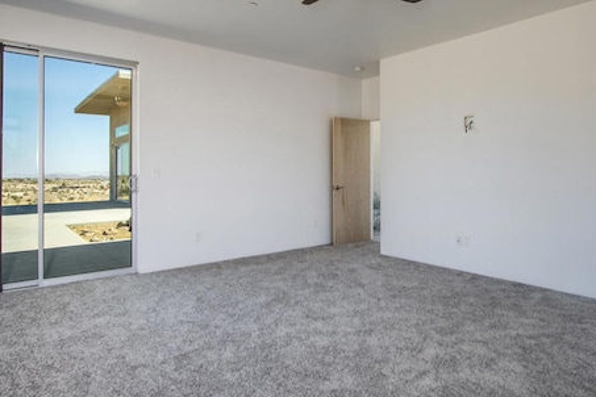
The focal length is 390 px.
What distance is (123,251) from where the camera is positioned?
17.0 ft

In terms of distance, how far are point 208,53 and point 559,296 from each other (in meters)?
4.98

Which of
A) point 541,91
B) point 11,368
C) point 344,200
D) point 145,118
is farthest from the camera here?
point 344,200

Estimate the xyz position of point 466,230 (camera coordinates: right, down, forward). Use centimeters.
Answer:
(207, 39, 462)

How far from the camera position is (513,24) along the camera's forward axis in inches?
156

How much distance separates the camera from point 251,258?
559 cm

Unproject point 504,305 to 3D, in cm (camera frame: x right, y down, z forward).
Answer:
(190, 98, 347)

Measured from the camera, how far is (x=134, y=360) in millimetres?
2709

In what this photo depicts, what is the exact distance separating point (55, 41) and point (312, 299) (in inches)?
150

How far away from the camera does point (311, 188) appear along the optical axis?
6.33 m

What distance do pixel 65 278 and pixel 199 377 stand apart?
288 cm

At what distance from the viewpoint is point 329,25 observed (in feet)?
13.6

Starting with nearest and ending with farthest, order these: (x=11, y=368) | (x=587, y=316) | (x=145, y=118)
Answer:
1. (x=11, y=368)
2. (x=587, y=316)
3. (x=145, y=118)

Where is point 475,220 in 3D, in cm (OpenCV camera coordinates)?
(214, 26, 451)

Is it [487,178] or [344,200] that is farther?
[344,200]

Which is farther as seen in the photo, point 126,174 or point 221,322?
point 126,174

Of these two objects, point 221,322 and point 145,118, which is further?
point 145,118

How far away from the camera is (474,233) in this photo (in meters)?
4.54

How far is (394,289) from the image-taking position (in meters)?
4.01

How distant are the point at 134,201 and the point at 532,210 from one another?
4552mm

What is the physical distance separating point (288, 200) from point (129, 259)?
2316 mm

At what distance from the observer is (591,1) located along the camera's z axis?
3363mm

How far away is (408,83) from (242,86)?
7.64 feet
